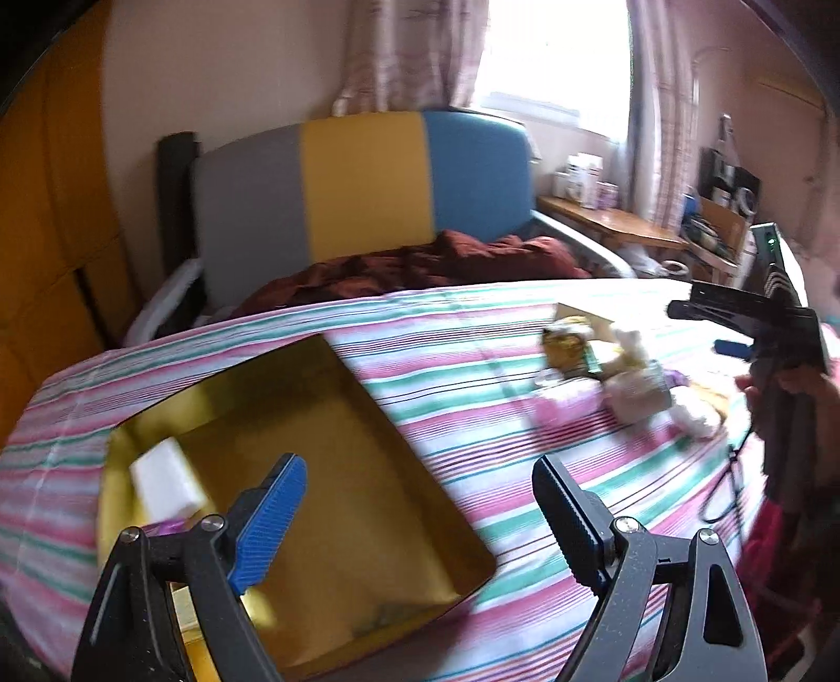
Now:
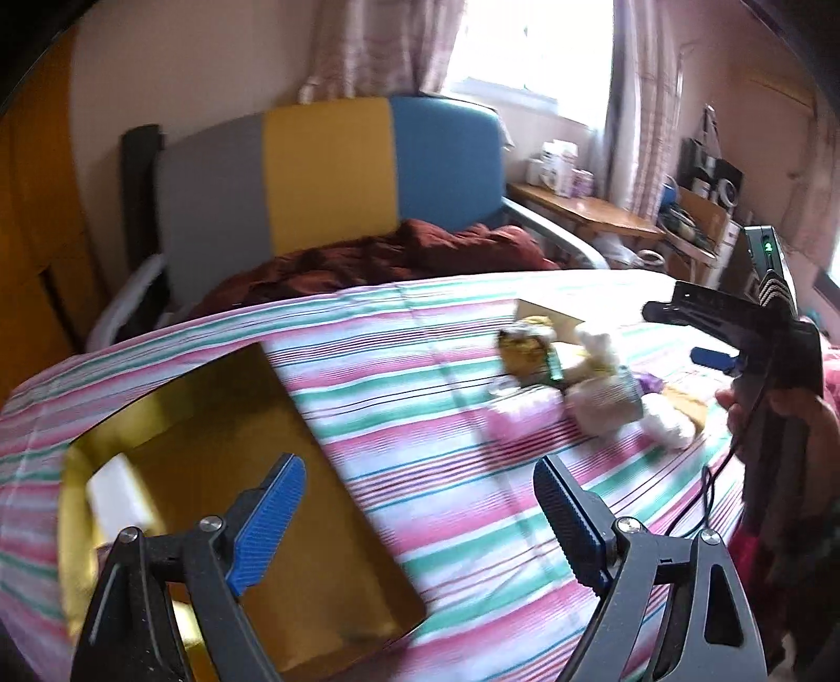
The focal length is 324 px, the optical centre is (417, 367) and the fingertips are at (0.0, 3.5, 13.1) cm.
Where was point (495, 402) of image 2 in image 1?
[542, 391]
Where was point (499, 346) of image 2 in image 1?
[542, 343]
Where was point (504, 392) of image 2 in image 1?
[550, 383]
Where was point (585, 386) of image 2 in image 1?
[620, 378]
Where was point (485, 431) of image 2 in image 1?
[534, 418]
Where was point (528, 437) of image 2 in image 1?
[572, 423]
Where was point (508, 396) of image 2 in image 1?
[554, 386]
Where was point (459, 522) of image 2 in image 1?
[515, 497]
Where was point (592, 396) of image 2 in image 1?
[627, 388]
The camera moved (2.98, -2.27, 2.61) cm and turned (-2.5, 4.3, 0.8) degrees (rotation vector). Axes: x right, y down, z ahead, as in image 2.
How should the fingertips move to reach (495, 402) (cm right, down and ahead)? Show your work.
Same point in image 1: (542, 391)
Lens distortion: small
Without the rotation = (542, 391) rotated by (2.5, -4.3, -0.8) degrees = (515, 375)
Parallax in y = 375 - 402 = -27 px
Pixels from centre = 375 - 367 = 8 px
Depth = (focal length * move down - pixels from centre * move ahead) / parallax = (324 * (-2.27) - 8 * 2.61) / (-27) = (-735.48 - 20.88) / (-27) = -756.36 / (-27) = 28.0 cm
Right of the camera: about 6.9 cm
Down from the camera: about 3.1 cm
From the fingertips = (right, down, depth) - fingertips = (6.9, 3.1, 28.0) - (0.0, 3.5, 13.1) = (6.9, -0.4, 14.9) cm
Between the fingers? no
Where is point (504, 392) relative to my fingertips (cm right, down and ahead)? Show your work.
Same point in image 1: (550, 383)
Lens distortion: small
Without the rotation = (550, 383) rotated by (2.5, -4.3, -0.8) degrees = (522, 367)
Parallax in y = 367 - 392 = -25 px
Pixels from centre = 367 - 367 = 0 px
Depth = (focal length * move down - pixels from centre * move ahead) / parallax = (324 * (-2.27) - 0 * 2.61) / (-25) = (-735.48 - 0) / (-25) = -735.48 / (-25) = 29.4 cm
Right of the camera: about 8.1 cm
Down from the camera: about 2.3 cm
From the fingertips = (right, down, depth) - fingertips = (8.1, 2.3, 29.4) - (0.0, 3.5, 13.1) = (8.1, -1.2, 16.3) cm
Between the fingers? no
